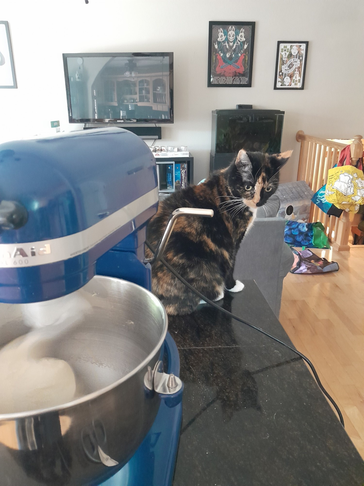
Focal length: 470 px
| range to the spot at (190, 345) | 156.6 centimeters |
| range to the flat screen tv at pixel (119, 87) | 420.0 centimeters |
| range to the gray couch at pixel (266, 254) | 268.1 centimeters |
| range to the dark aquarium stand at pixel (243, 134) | 423.7 centimeters |
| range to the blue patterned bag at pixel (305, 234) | 389.4 centimeters |
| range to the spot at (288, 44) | 426.6 centimeters |
